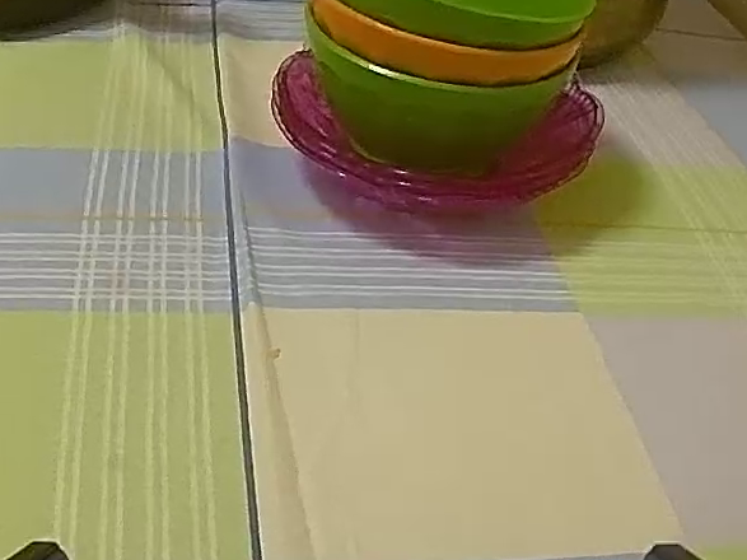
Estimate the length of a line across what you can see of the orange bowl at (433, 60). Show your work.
True span ≈ 12.1 cm
Edge pixels: (312, 9), (555, 71)
Apparent span = √((555 - 312)² + (71 - 9)²) = 251 px
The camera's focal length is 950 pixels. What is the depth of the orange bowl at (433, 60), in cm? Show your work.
Distance from the camera = focal length · true span / apparent span = 950 · 12.1 / 251 = 45.8 cm
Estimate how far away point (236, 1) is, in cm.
70.2
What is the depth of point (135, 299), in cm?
44.1
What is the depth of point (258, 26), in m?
0.67
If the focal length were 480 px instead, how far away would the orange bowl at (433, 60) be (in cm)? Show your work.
Distance from the camera = focal length · true span / apparent span = 480 · 12.1 / 251 = 23.1 cm
